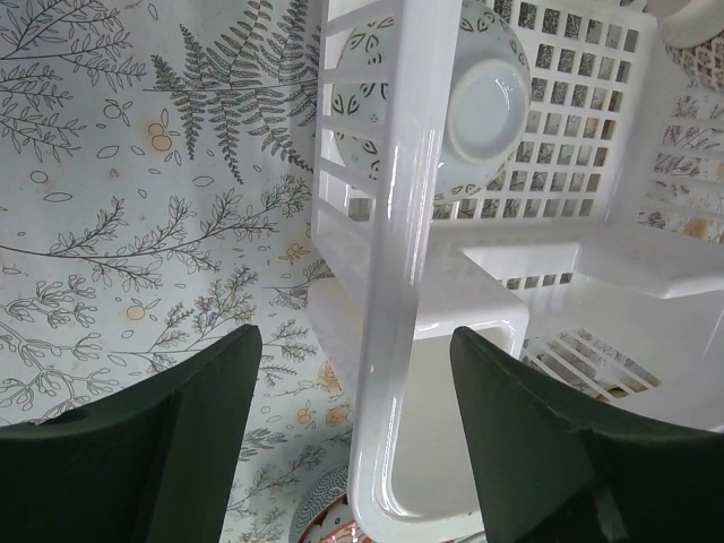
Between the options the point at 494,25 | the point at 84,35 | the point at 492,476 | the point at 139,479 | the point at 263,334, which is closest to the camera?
the point at 139,479

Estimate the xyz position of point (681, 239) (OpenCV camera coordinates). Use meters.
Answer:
(0.242, -0.030, 0.332)

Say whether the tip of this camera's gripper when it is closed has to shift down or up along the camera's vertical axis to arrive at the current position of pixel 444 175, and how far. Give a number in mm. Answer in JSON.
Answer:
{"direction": "up", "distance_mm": 71}

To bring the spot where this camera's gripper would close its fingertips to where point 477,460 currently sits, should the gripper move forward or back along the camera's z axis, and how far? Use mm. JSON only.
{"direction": "back", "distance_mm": 33}

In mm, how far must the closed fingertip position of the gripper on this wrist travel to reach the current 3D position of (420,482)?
93

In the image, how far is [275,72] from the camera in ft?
0.749

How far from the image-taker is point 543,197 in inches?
12.77

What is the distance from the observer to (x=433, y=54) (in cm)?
10.7

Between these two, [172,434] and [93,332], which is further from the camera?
[93,332]

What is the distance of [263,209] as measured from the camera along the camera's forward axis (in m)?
0.252

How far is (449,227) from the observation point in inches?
11.88

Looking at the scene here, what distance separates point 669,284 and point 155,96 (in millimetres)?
313

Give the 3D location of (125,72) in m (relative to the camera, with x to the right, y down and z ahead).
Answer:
(-0.111, -0.095, 0.201)

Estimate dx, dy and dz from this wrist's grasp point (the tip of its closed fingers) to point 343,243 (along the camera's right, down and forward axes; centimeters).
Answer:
(-0.8, -3.8, 9.2)

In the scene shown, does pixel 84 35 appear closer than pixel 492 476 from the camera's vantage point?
No

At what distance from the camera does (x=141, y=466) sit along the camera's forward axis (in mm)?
70

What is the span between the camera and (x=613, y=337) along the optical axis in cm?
35.8

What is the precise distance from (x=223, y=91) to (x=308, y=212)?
79mm

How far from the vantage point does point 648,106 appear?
1.079ft

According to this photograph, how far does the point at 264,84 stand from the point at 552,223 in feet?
0.773

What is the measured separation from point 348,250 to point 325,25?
11.4 centimetres

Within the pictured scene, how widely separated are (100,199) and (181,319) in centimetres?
7.8

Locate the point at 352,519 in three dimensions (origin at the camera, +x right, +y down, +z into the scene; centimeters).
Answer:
(-0.7, 14.9, 27.0)

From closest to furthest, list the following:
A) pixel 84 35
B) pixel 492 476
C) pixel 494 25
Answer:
1. pixel 492 476
2. pixel 84 35
3. pixel 494 25

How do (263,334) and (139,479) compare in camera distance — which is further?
(263,334)

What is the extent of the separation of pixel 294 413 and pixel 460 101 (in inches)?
9.09

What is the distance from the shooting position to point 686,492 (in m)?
0.047
